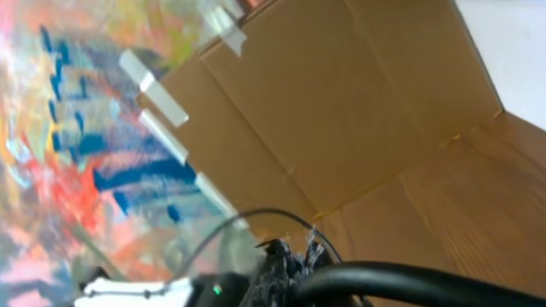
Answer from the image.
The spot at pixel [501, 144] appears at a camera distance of 90 centimeters.
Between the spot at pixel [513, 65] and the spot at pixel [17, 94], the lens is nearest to the spot at pixel [513, 65].
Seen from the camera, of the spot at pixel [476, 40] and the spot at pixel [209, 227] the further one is the spot at pixel [209, 227].
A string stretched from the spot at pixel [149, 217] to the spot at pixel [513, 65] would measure 107 centimeters.
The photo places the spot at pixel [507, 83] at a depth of 89 centimeters.
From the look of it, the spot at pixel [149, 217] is 116 centimeters from the camera.
